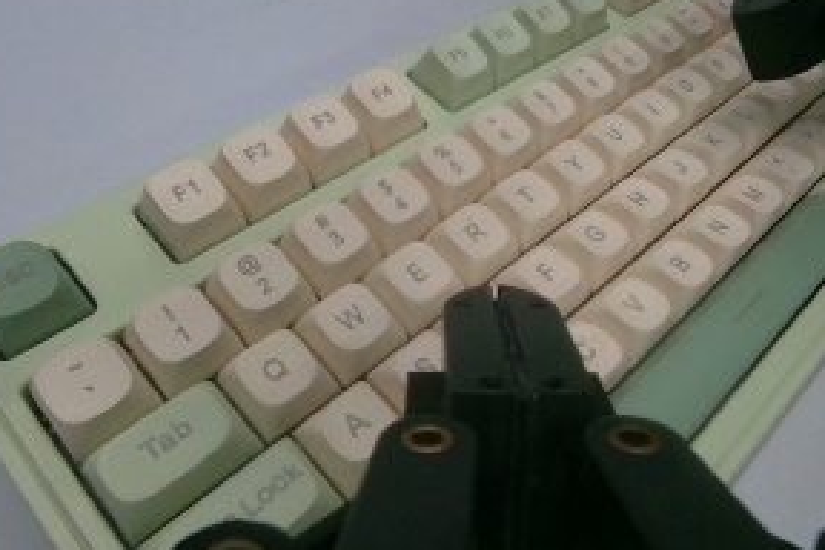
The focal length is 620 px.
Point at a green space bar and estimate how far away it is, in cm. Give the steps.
Pixel: (677, 388)
Opposite edges: (718, 288), (772, 340)
Size in the image = √((772 - 718)² + (340 - 288)²) = 75 px
Physical size ≈ 1.7 cm
Depth = focal length × physical size / size in the image = 620 × 1.7 / 75 = 14.1 cm
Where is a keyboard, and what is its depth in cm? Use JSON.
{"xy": [181, 336], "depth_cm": 12.1}
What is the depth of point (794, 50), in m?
0.159
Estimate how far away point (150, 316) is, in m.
0.121
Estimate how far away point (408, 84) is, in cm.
17.8
